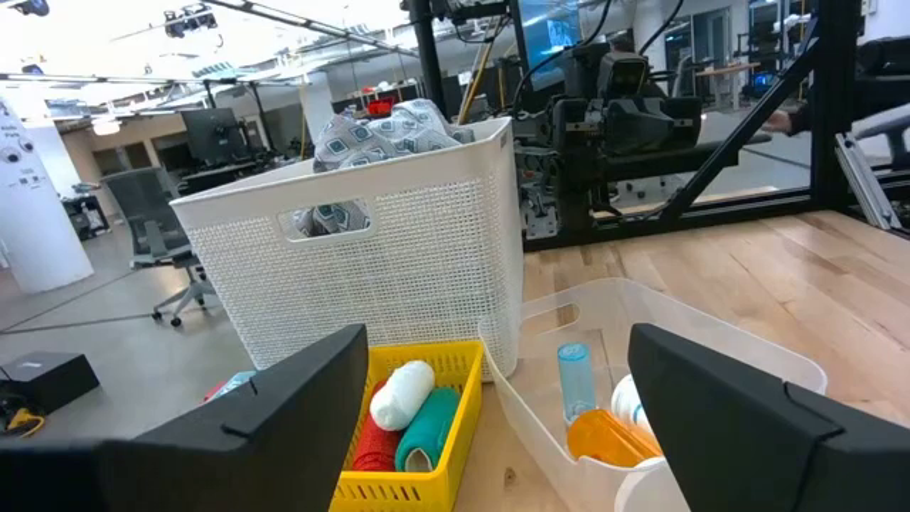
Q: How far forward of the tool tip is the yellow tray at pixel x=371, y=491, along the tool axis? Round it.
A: approximately 12 centimeters
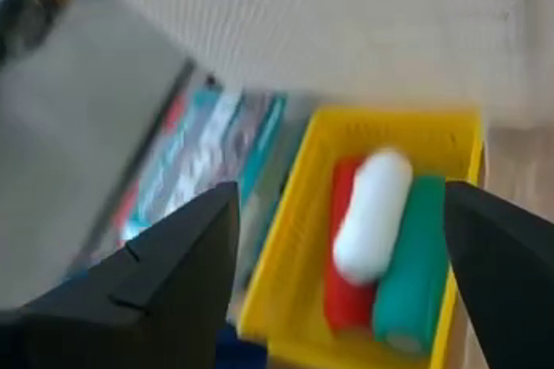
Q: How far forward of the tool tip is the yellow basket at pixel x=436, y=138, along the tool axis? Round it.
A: approximately 20 centimeters
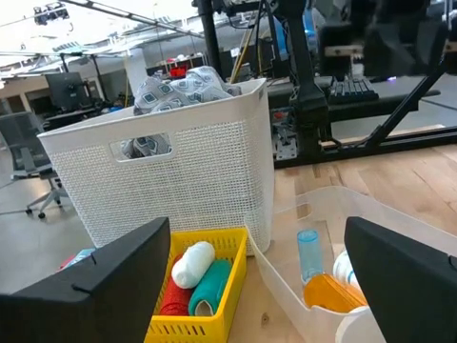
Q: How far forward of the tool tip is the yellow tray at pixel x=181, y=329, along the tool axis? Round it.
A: approximately 12 centimeters
